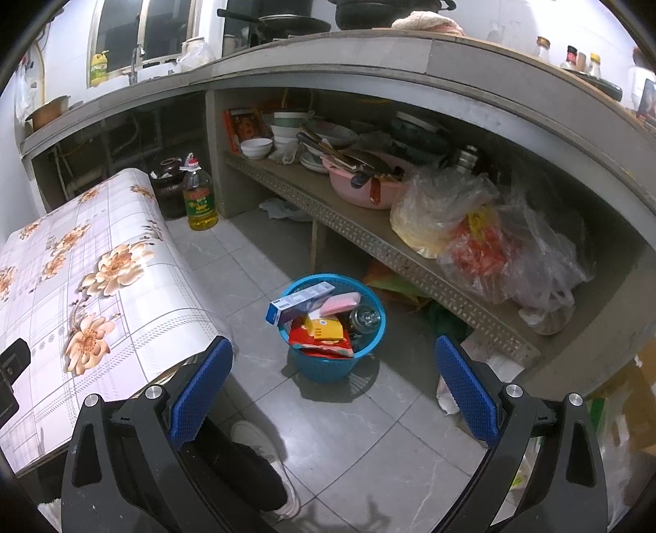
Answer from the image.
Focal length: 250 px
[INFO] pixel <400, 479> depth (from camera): 44 cm
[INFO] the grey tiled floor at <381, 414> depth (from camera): 58 cm
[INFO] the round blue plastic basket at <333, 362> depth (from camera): 48 cm
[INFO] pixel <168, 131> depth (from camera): 104 cm
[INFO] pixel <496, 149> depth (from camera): 55 cm
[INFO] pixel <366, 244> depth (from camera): 57 cm
